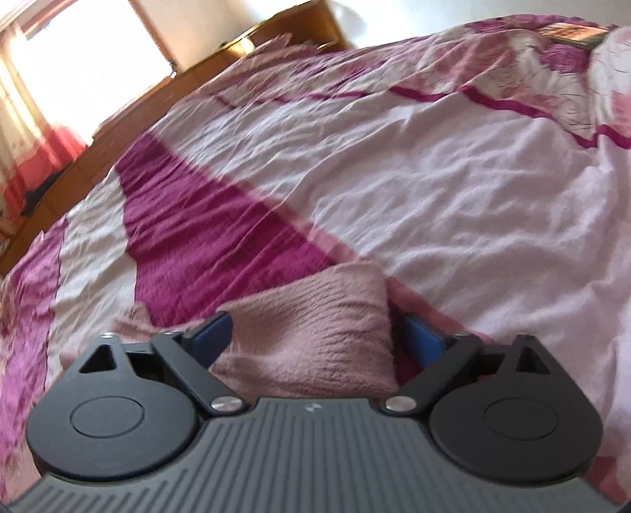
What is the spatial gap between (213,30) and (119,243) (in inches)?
107.12

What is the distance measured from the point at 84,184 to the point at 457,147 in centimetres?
237.9

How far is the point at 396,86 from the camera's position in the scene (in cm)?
31.5

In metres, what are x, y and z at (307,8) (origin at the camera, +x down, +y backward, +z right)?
(-1.638, -1.545, -0.057)

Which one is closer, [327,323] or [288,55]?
[327,323]

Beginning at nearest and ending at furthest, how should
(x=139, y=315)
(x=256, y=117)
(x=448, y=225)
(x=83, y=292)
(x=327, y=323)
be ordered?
(x=327, y=323)
(x=448, y=225)
(x=139, y=315)
(x=83, y=292)
(x=256, y=117)

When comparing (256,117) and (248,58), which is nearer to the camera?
(256,117)

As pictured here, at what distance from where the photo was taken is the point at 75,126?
68.82 inches

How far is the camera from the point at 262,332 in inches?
6.09

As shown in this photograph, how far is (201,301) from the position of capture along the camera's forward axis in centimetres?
23.4

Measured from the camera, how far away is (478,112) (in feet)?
0.734

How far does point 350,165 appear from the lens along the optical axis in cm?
26.1

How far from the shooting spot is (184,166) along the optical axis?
1.839ft

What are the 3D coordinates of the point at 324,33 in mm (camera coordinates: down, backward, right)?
(-1506, -1693, 64)

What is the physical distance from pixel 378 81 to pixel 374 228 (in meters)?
0.273

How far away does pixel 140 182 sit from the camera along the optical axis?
671 millimetres

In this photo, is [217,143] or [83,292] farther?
[217,143]

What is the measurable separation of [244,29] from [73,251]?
2718 millimetres

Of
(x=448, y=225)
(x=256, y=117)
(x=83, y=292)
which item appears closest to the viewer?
(x=448, y=225)

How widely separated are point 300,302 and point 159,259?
261mm

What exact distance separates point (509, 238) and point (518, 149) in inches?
3.40

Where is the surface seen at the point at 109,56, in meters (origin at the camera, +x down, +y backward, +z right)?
(-1.735, -1.760, -1.875)

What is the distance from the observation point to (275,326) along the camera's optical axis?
0.499 feet
